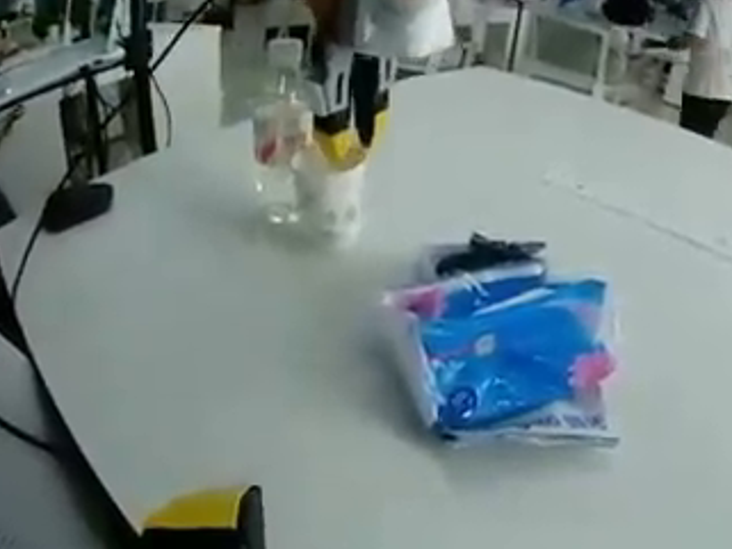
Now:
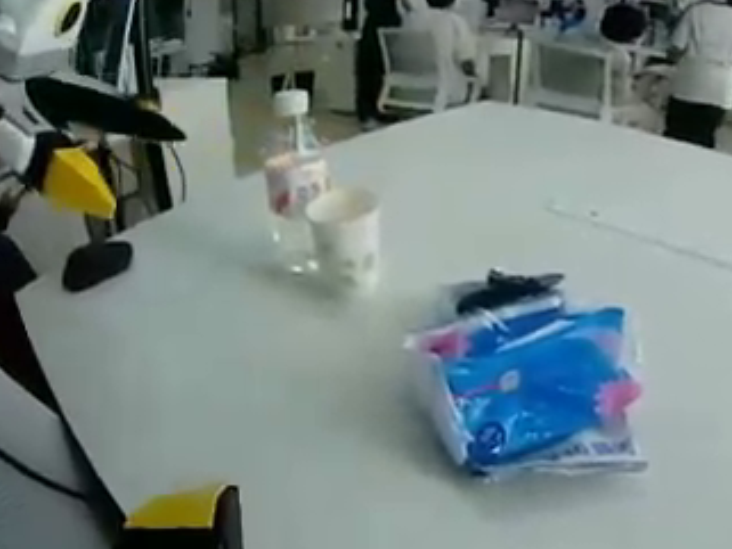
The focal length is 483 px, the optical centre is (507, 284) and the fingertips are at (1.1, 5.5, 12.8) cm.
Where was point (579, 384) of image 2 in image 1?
[554, 354]
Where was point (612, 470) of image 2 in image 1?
[583, 443]
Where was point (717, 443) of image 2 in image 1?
[690, 425]
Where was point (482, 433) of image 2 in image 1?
[454, 397]
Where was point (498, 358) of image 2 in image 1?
[475, 321]
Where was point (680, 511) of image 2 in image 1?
[651, 491]
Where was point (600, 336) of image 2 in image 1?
[580, 307]
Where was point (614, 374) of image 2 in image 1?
[591, 347]
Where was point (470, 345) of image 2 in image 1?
[448, 306]
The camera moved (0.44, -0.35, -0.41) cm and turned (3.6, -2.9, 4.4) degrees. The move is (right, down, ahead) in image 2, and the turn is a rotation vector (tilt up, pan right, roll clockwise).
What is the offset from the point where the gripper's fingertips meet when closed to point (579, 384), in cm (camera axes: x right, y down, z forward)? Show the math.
Match in image 1: (554, 354)
Lens distortion: small
Corrected for the turn = (554, 354) rotated by (-3.6, 2.9, -4.4) degrees = (586, 381)
Disparity in x = 586 - 579 = 7 px, too small to triangulate
Depth ≈ 30.3 cm
Right of the camera ≈ 4.6 cm
Down from the camera ≈ 6.4 cm
From the fingertips = (right, down, depth) - fingertips = (4.6, 6.4, 30.3) - (1.1, 5.5, 12.8) = (3.5, 0.9, 17.5) cm
Between the fingers? no
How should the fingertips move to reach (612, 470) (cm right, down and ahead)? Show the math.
Match in image 1: (583, 443)
Lens distortion: too large to triangulate
Depth ≈ 27.2 cm
Right of the camera ≈ 6.3 cm
Down from the camera ≈ 11.2 cm
From the fingertips = (right, down, depth) - fingertips = (6.3, 11.2, 27.2) - (1.1, 5.5, 12.8) = (5.2, 5.7, 14.4) cm
Between the fingers? no
